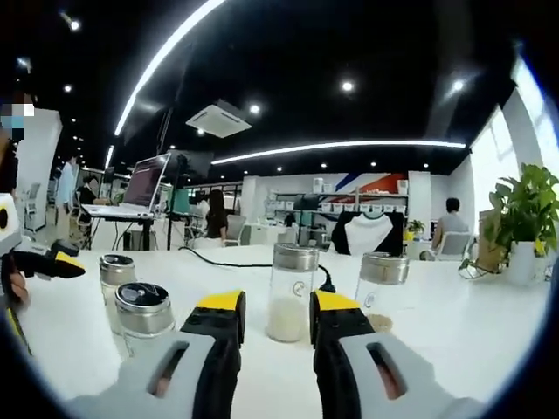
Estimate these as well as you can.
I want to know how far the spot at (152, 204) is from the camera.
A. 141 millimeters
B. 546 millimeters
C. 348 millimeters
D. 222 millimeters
B. 546 millimeters
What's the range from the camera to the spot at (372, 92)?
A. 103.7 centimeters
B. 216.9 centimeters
B. 216.9 centimeters
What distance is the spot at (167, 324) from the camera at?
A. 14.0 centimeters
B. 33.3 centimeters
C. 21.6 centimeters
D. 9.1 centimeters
D. 9.1 centimeters
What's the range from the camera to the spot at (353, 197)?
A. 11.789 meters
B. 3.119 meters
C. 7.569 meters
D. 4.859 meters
D. 4.859 meters
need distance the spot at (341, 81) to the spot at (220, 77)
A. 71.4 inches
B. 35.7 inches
A. 71.4 inches
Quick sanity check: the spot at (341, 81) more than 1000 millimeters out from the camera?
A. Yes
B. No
A. Yes
